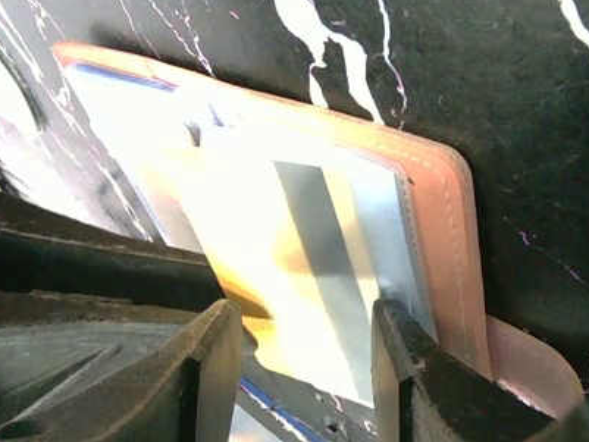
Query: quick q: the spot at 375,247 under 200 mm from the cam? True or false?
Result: True
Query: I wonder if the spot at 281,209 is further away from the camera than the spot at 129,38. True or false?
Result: False
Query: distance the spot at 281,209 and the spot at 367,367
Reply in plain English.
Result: About 52 mm apart.
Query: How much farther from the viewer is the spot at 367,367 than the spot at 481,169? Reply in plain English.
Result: Close to 68 mm.
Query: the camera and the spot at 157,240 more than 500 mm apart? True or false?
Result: False
